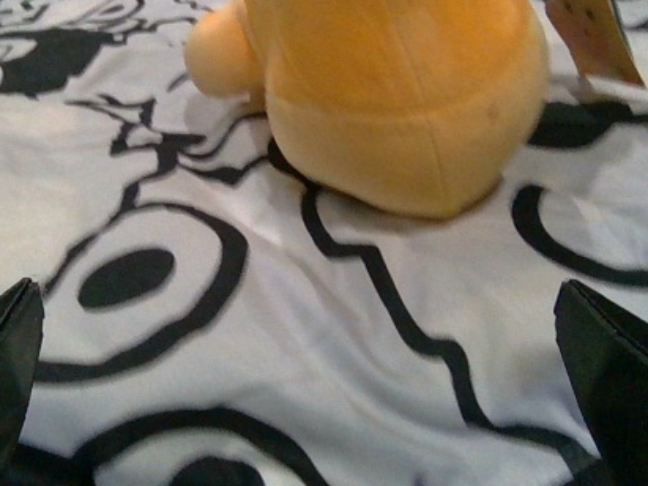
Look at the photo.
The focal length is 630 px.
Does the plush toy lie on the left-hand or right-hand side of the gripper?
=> Right
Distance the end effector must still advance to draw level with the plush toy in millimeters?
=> Approx. 105 millimetres
